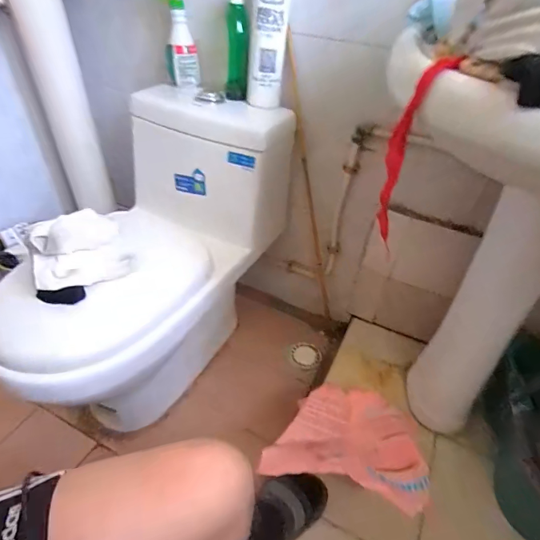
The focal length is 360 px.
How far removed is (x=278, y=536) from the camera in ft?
2.112

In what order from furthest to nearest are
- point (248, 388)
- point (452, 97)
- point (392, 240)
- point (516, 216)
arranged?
point (248, 388), point (392, 240), point (516, 216), point (452, 97)

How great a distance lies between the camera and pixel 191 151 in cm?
83.1

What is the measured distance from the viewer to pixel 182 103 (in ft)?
2.678

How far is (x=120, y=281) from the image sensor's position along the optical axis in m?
0.697

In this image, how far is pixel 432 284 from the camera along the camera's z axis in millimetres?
939

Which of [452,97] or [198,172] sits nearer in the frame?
[452,97]

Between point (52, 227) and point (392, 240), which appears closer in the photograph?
point (52, 227)

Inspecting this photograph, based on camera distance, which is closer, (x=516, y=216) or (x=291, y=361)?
(x=516, y=216)

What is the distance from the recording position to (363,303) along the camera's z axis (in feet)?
3.578

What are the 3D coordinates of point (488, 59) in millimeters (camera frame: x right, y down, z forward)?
(206, -197, 341)

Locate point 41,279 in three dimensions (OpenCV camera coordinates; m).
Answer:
(-0.375, 0.016, 0.609)

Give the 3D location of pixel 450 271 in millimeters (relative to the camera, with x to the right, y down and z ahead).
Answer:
(454, 4, 902)

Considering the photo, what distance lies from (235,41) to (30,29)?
48.8cm

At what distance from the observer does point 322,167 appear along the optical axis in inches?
35.47

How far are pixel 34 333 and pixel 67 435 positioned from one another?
0.420 metres

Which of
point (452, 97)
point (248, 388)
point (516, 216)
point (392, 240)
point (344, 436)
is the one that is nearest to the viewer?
point (452, 97)

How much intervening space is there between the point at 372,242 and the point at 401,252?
0.078 m

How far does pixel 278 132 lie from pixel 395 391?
67.3 centimetres

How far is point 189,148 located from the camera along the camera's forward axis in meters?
0.832

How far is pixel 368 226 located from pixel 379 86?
32.7 cm

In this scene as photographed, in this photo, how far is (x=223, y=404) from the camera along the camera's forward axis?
99.6 cm

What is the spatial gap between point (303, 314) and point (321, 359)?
0.163 metres
